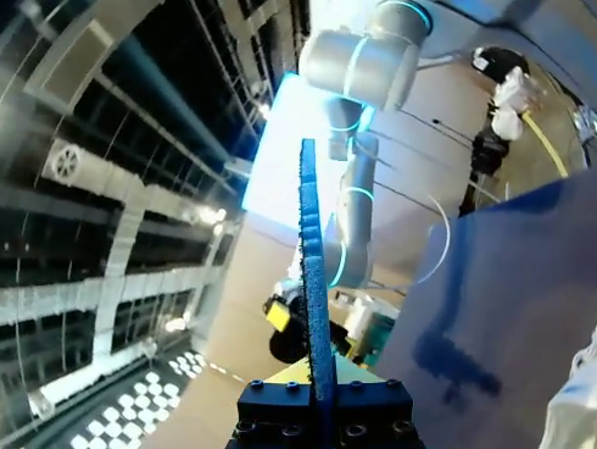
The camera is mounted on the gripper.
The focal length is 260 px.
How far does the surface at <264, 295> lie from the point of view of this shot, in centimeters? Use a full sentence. The camera is separated from the surface at <264, 295> by 238.8 centimeters.
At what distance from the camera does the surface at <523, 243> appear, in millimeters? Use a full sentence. Looking through the camera, the surface at <523, 243> is about 402 millimeters away.
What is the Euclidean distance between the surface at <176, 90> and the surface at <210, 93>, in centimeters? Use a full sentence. The vector from the surface at <176, 90> to the surface at <210, 93> has a length of 97.2 centimeters.
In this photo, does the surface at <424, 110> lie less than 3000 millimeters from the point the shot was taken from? Yes.
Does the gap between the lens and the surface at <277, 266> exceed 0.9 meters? Yes.
